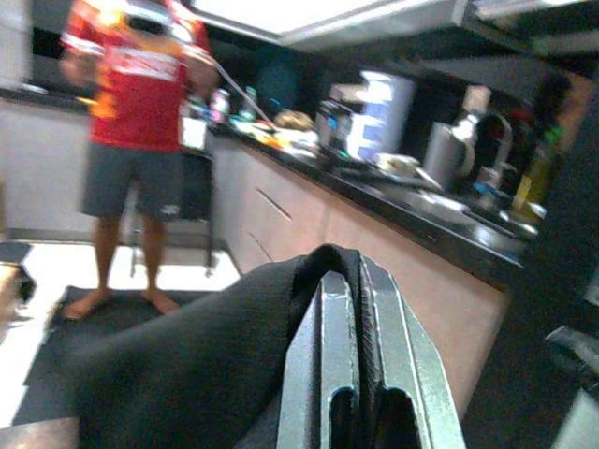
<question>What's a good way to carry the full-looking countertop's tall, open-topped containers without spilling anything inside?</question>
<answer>Keep them upright and move slowly.</answer>
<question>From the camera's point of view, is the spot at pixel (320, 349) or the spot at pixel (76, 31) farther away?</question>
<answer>the spot at pixel (76, 31)</answer>
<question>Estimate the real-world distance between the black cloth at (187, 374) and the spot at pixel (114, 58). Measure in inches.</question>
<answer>50.6 inches</answer>
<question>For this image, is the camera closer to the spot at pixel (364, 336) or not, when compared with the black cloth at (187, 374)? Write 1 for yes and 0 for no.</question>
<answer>1</answer>
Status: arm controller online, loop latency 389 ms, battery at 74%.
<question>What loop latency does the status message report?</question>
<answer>389 ms</answer>
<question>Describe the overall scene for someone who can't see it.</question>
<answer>This is a kitchen with a long dark countertop over pale cabinets, crowded with containers and other items. A barefoot person in a red shirt and dark shorts stands toward the back left. In the foreground, a gripper holds a piece of dark fabric.</answer>
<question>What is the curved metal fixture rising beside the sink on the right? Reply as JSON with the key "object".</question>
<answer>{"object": "faucet"}</answer>
